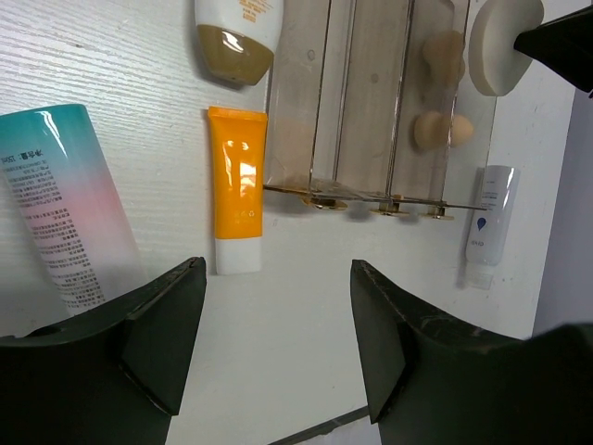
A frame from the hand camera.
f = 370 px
Left or right: where is the orange tube at [237, 129] relative to the jaws?

left

left/right distance from the fingertips to the white bottle at [486, 240]
Give it in metres. Leave out the unit. Positive means right.

0.257

Forward gap along the gripper's pointing direction between gripper tips and the orange tube at [237, 129]? Give it in metres. Leave out the unit.

0.129

